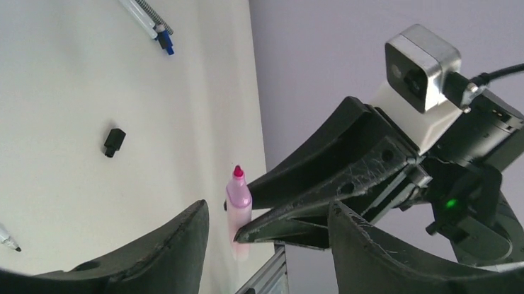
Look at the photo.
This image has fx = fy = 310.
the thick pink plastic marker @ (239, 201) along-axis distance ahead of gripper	0.02 m
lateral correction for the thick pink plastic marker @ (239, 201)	0.02 m left
